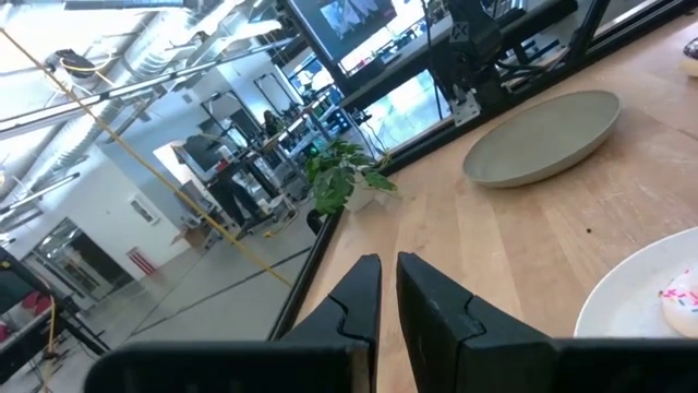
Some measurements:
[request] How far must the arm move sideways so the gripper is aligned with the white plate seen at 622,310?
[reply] Right by 164 mm.
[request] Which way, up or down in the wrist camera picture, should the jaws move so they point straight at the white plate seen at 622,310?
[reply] Down.
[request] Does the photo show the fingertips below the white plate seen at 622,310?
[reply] No.
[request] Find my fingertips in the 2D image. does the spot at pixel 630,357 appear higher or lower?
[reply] Lower.
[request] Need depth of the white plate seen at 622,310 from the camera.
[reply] 225 mm.
